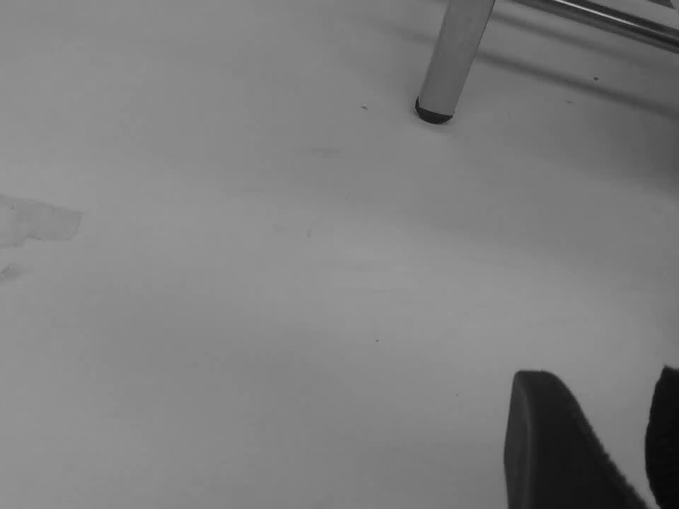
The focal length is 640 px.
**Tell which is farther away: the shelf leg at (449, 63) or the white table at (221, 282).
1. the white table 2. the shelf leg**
2.

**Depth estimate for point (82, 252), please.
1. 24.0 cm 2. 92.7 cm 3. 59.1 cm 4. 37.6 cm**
1.

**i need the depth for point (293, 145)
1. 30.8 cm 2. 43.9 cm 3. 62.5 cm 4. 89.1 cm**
1.

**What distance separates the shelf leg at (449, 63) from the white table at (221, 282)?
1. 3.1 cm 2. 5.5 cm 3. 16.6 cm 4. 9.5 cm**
3.

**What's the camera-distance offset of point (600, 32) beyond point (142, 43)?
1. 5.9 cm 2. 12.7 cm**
2.

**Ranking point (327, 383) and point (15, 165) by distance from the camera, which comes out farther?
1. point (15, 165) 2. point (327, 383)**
1.

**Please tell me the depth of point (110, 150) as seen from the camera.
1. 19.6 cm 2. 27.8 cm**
2.

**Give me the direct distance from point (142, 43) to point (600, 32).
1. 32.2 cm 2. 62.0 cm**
1.

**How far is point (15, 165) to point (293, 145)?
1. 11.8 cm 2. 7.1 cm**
1.

